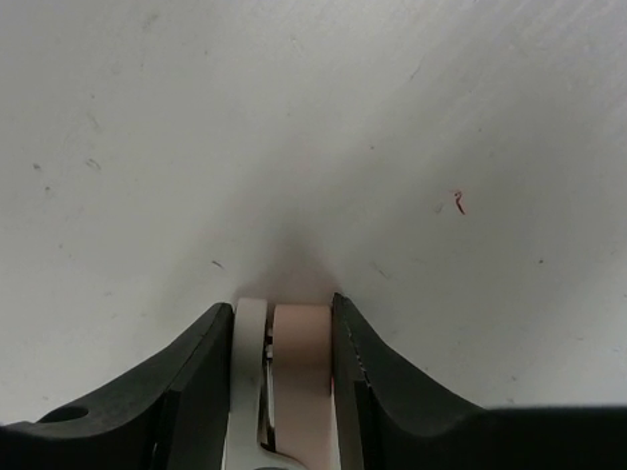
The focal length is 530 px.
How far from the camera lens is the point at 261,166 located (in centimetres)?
13.9

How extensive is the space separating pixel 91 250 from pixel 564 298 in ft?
0.450

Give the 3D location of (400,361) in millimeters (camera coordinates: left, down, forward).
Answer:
(-16, 23, 96)

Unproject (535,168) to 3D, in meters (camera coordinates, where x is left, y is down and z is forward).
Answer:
(-0.052, -0.016, 0.125)

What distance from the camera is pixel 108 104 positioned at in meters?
0.140

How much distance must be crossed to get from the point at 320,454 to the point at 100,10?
0.428 ft

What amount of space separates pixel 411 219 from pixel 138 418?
0.289 feet

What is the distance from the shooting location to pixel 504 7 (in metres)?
0.112

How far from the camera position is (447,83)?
4.76 inches

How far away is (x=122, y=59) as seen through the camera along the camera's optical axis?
0.134 m

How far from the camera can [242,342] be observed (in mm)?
138

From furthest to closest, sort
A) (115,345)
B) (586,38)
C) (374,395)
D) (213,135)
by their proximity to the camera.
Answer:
(115,345), (213,135), (586,38), (374,395)

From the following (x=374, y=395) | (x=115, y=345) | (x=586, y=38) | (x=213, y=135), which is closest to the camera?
(x=374, y=395)

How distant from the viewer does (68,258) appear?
6.53 inches

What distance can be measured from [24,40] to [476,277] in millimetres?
134

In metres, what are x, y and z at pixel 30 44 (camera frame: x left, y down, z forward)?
(0.075, -0.050, 0.137)

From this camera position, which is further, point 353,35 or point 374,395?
point 353,35

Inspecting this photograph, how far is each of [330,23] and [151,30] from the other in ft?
0.146

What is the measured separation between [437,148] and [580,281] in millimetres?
51

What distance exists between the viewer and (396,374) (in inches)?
3.50

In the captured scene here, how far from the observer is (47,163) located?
5.98 inches

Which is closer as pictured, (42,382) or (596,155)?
(596,155)

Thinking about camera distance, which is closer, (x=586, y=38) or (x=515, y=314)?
(x=586, y=38)
